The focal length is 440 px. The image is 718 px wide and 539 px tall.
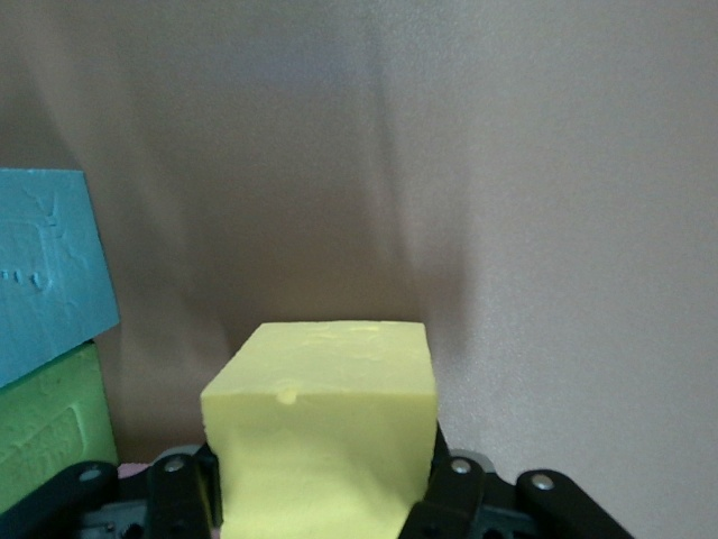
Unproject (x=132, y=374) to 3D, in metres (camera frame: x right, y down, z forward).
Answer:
(-0.096, 0.042, 0.181)

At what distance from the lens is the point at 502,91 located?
0.149 m

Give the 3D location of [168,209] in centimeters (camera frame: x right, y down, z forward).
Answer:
(-7.4, -2.5, 16.5)

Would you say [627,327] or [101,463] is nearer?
[101,463]

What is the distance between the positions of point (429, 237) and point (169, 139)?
10.2 centimetres

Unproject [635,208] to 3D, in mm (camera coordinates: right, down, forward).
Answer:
(98, -24, 155)

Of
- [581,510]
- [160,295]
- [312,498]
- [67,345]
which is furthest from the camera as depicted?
[160,295]

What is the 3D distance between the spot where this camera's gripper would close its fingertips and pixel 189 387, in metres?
0.066

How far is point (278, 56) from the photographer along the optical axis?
0.150 meters

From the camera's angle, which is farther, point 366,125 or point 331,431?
point 366,125

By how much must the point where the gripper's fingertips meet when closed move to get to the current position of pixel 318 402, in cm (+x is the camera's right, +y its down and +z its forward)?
(-0.1, -2.9, -5.3)

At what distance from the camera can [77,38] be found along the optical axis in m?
0.153

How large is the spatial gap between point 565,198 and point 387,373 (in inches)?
3.67

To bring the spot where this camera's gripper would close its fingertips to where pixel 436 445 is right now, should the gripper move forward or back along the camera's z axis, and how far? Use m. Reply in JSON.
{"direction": "back", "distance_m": 0.033}

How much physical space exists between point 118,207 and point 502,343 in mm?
157

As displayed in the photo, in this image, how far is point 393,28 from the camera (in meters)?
0.147

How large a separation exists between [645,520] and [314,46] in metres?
0.231

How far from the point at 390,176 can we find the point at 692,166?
4.17 inches

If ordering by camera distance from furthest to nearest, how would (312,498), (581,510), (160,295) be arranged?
(160,295)
(312,498)
(581,510)

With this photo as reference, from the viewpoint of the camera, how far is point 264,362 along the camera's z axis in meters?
0.132

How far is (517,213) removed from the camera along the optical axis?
158mm

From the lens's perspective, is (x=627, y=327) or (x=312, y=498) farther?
(x=627, y=327)

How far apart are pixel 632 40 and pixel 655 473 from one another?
0.166m

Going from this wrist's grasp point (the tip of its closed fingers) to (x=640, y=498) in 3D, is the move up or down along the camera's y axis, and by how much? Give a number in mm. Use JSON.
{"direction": "down", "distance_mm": 31}

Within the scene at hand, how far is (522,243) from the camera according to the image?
16.0 centimetres

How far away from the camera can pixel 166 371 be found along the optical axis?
180 mm

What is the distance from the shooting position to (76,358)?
16.7 centimetres
